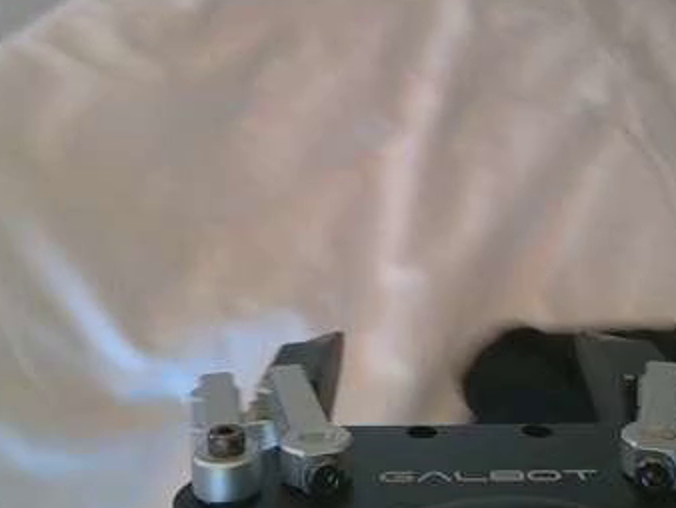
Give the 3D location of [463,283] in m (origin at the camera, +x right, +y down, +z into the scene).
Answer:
(0.067, 0.015, 0.420)

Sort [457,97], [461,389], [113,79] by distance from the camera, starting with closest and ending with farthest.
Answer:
1. [461,389]
2. [113,79]
3. [457,97]

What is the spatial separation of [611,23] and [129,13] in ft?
2.133

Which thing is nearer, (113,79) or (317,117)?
(113,79)

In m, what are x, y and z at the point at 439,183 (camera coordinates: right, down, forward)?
(0.066, -0.046, 0.505)

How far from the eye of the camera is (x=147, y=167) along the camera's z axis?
42.4 cm

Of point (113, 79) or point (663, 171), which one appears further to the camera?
point (663, 171)

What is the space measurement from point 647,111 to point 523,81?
12.7cm

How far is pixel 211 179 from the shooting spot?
0.446 metres

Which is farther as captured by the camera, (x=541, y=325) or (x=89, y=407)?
(x=541, y=325)

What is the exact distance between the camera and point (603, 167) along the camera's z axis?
579 mm

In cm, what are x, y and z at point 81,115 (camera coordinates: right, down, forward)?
(-13.5, -7.4, 43.0)

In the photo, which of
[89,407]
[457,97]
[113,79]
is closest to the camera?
[89,407]

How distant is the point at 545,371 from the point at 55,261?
0.213 meters

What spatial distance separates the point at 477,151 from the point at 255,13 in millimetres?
223

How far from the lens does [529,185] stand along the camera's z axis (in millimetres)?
530

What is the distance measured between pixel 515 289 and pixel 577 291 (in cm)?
4.2

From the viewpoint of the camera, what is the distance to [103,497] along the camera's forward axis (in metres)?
0.284

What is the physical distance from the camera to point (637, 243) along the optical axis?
500 millimetres

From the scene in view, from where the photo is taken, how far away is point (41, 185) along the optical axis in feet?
1.194

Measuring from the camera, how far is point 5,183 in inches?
13.84

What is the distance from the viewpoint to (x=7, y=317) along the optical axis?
302mm

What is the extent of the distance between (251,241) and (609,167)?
306mm
